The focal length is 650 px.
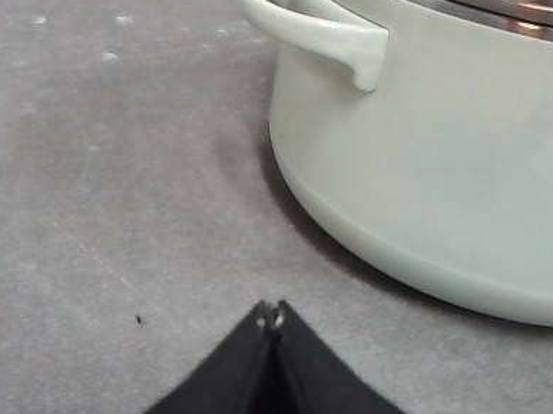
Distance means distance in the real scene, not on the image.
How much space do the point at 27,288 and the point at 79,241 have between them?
0.036m

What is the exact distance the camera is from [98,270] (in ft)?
0.946

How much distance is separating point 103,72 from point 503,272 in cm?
30.5

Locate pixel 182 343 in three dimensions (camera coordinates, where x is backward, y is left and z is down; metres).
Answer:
(-0.260, 0.037, 0.054)

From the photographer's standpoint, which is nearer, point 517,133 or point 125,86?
point 517,133

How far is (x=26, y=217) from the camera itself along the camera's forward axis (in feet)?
1.023

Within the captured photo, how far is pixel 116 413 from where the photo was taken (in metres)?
0.233

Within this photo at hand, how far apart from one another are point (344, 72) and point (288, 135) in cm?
6.4

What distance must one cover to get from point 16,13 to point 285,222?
1.044 feet

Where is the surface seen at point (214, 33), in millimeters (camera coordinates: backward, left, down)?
(-516, 50, -139)

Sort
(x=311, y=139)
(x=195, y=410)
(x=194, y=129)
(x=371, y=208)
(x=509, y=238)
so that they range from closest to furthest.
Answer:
(x=195, y=410) → (x=509, y=238) → (x=371, y=208) → (x=311, y=139) → (x=194, y=129)

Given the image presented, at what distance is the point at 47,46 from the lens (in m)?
0.465

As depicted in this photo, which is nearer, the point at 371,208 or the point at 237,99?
the point at 371,208

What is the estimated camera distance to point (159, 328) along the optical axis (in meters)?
0.265

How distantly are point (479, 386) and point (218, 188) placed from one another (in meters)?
0.163

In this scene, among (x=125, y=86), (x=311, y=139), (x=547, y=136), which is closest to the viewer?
(x=547, y=136)

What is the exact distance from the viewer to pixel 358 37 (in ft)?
0.751

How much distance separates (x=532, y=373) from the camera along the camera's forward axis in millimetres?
268

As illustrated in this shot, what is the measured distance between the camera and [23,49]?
456 mm

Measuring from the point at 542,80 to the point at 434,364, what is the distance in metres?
0.121

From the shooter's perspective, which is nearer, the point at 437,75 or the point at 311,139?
the point at 437,75

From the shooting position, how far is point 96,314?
26.8 cm

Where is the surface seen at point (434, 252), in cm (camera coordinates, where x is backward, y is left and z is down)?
(-25.6, -6.2, 1.8)
